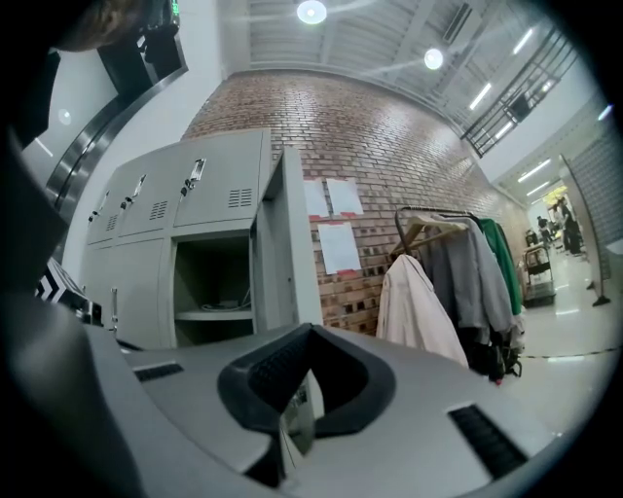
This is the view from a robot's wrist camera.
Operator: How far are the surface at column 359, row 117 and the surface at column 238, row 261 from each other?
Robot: I'd say 79.5 inches.
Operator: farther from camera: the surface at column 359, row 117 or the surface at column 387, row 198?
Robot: Probably the surface at column 359, row 117.
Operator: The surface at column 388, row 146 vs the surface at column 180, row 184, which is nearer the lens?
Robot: Pretty sure it's the surface at column 180, row 184.
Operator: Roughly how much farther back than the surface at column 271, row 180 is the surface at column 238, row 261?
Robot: Something like 17.3 inches.
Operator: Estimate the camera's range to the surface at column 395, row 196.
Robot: The depth is 40.5 inches.
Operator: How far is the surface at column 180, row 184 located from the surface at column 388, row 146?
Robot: It comes to 68.7 inches.
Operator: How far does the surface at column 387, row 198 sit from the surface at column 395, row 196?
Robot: Roughly 3.6 inches in a straight line.
